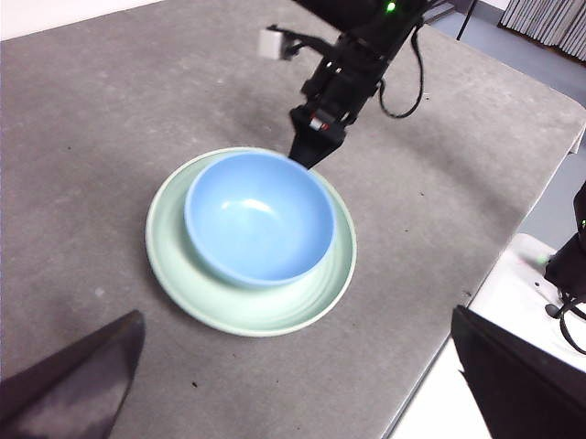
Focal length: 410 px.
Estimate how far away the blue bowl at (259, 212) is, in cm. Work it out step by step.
Actual size: about 14.5 cm
Opposite edges: (229, 156), (291, 281)
Size in pixels = sqrt((291 - 229)^2 + (281 - 156)^2) = 140 px
Depth = focal length * actual size / size in pixels = 410 * 14.5 / 140 = 42.5 cm
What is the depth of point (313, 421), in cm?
36.9
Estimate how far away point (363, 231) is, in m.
0.525
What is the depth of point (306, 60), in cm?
78.3
